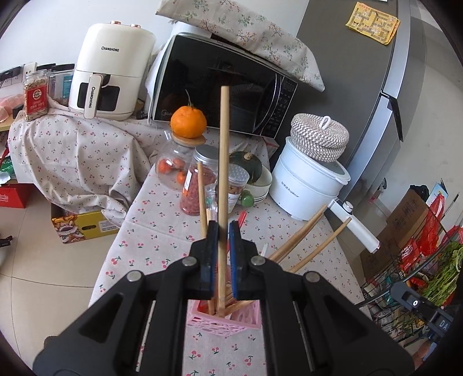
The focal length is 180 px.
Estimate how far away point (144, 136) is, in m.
0.470
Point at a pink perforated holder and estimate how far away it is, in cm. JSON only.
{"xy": [222, 320], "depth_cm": 14.1}
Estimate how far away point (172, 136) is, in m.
0.386
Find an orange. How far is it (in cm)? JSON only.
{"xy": [188, 121], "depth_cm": 35.9}
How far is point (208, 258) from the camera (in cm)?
8.2
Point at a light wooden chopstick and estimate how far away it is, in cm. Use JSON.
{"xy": [222, 161], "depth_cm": 13.7}
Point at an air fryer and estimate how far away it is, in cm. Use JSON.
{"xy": [110, 75], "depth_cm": 33.9}
